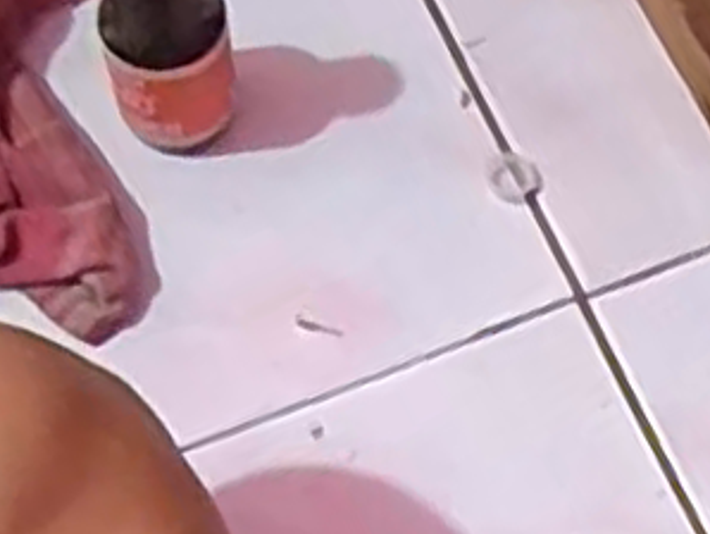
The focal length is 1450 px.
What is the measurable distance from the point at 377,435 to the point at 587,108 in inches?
6.89

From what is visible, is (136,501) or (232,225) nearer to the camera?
(136,501)

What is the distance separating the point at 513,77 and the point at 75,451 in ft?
1.13

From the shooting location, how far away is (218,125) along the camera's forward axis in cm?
64.2

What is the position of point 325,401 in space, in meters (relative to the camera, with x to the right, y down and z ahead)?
(-0.012, 0.056, 0.607)

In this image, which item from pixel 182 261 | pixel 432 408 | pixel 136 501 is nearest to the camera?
pixel 136 501

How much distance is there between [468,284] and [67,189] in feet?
0.59

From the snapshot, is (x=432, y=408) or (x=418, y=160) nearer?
(x=432, y=408)

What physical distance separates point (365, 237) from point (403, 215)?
0.02m

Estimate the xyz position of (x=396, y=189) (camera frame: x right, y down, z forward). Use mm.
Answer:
(19, -35, 650)

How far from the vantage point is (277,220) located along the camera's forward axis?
65.5 cm

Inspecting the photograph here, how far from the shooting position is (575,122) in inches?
25.46

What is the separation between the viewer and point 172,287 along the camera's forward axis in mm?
648

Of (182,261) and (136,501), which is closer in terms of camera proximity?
(136,501)

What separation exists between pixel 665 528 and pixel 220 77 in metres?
0.25

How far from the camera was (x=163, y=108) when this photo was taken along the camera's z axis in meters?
0.62

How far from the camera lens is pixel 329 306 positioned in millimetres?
623

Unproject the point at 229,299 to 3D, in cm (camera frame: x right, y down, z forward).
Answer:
(-5.4, 1.4, 63.5)

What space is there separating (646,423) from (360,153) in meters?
0.17

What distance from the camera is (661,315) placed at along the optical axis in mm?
627

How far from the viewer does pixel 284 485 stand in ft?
1.93

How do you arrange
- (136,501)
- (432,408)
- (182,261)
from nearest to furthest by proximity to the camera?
(136,501)
(432,408)
(182,261)

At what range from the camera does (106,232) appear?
1.983ft
